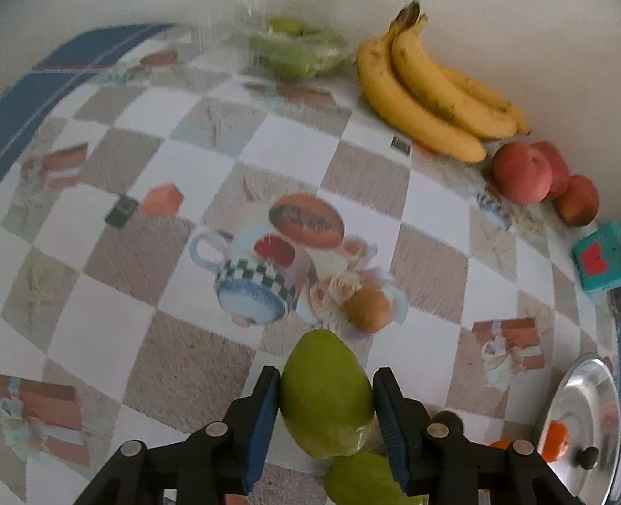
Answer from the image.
the point at column 251, row 363 vs the point at column 257, row 249 nearer - The point at column 251, row 363
the point at column 312, row 65 vs the point at column 341, row 496 nearer - The point at column 341, row 496
the point at column 541, row 166 vs the point at column 286, row 402 nearer - The point at column 286, row 402
the point at column 200, row 152 depth - 20.6 cm
the point at column 312, row 65 to the point at column 341, row 496 dist - 33.2 cm
the point at column 200, row 152 to the point at column 257, row 249 straight line - 9.4 cm
